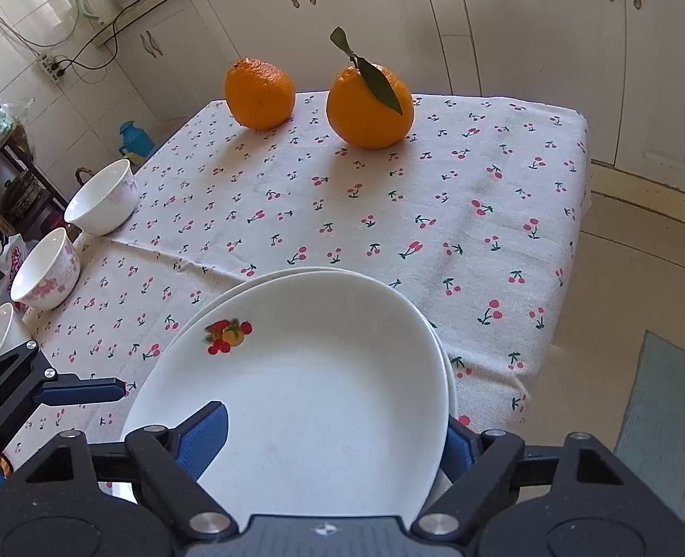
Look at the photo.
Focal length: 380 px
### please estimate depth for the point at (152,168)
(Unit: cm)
50.6 centimetres

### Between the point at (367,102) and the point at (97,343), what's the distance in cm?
32.9 centimetres

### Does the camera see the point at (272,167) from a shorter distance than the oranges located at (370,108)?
no

